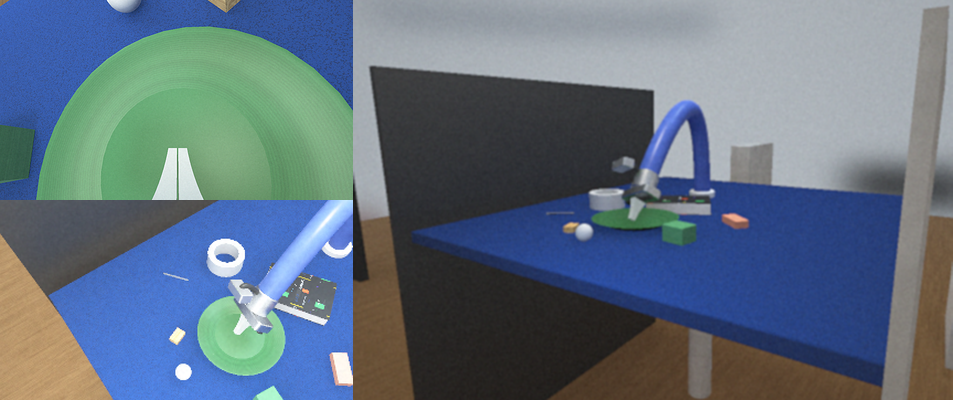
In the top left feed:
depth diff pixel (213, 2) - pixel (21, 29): -9.8 centimetres.
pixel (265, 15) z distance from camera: 15.5 centimetres.
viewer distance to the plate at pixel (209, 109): 14.1 centimetres.
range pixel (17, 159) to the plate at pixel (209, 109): 19.3 centimetres.
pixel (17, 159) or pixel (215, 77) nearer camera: Pixel (215, 77).
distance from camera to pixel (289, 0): 15.3 centimetres.
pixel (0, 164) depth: 16.1 centimetres.
